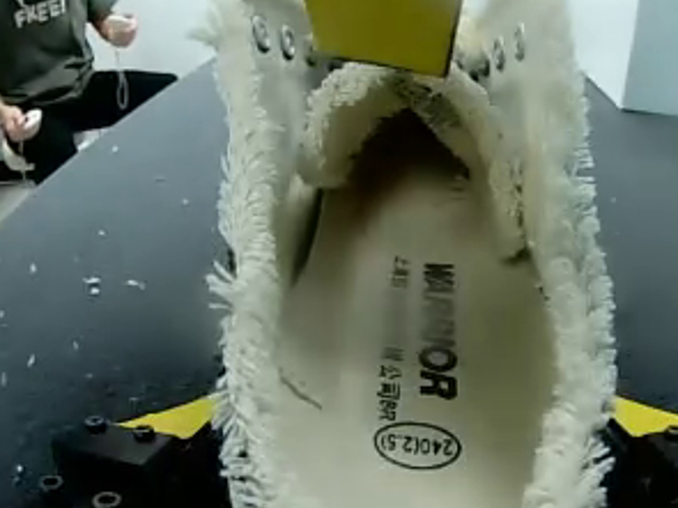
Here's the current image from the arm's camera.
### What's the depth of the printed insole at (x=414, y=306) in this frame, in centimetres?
12.4 centimetres

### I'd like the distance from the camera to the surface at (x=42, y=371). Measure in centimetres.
13.8 centimetres

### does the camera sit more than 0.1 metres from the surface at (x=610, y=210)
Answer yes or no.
yes

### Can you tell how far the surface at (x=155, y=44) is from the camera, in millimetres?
1603 millimetres

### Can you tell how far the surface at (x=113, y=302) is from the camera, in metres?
0.166 metres

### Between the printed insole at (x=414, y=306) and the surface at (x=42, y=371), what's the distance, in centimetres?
12.4 centimetres

